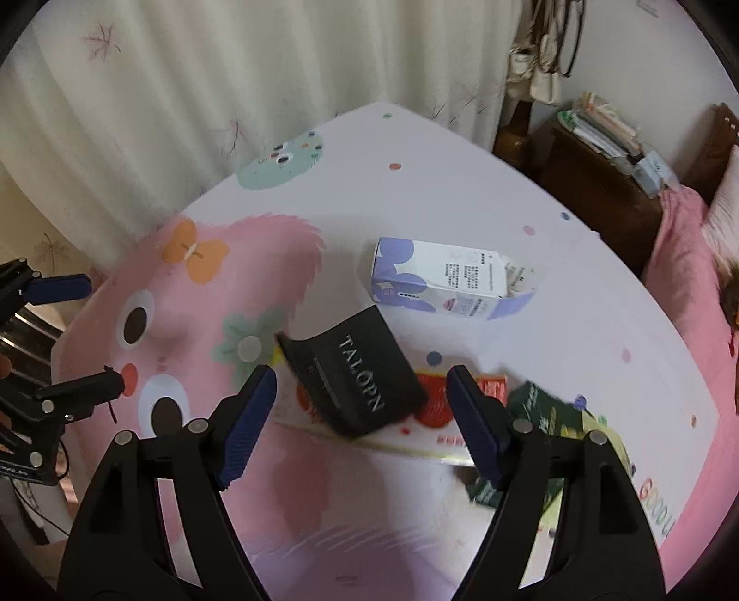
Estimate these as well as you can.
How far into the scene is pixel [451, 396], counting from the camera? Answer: Its depth is about 4.0 in.
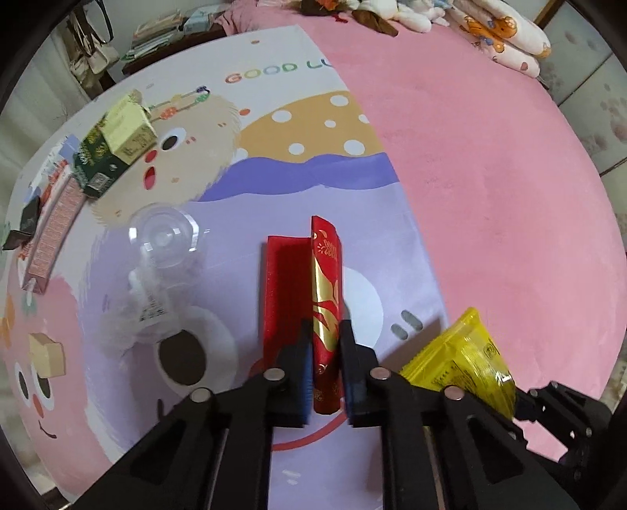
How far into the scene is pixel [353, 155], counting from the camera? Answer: Its depth is about 7.1 in.
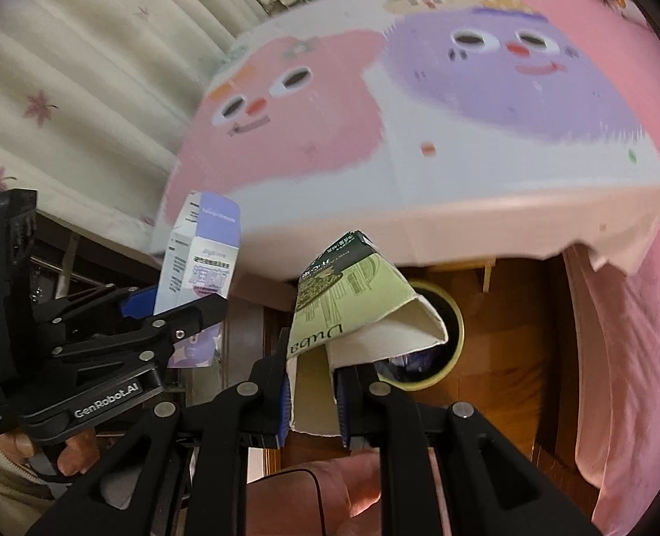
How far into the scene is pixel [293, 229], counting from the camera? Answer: Its depth is about 9.1 in.
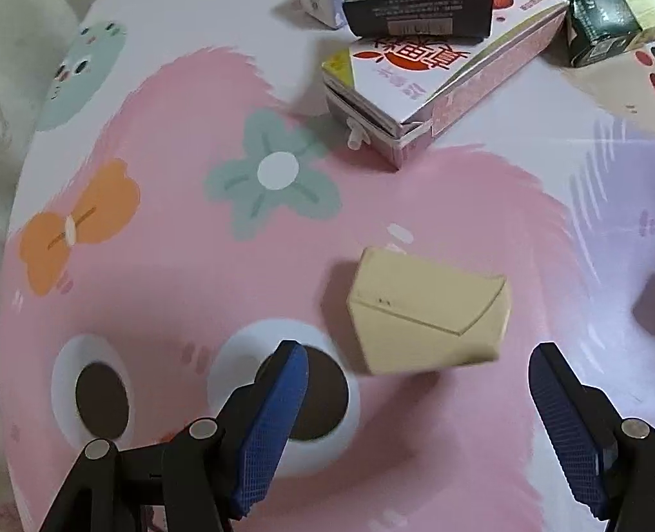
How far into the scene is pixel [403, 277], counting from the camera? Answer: Its depth is about 5.6 in.
